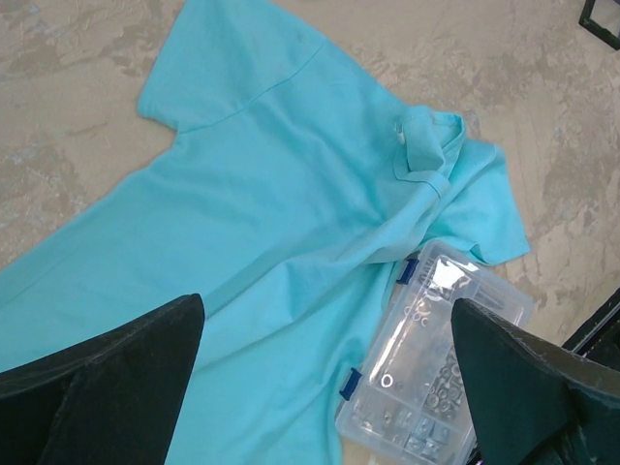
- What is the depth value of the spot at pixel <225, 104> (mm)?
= 404
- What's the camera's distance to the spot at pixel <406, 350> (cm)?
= 39.0
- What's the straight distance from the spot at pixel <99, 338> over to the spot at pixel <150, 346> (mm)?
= 12
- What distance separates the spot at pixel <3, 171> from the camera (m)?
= 0.370
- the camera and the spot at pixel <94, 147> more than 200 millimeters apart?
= yes
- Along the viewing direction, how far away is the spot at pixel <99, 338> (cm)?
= 10.4
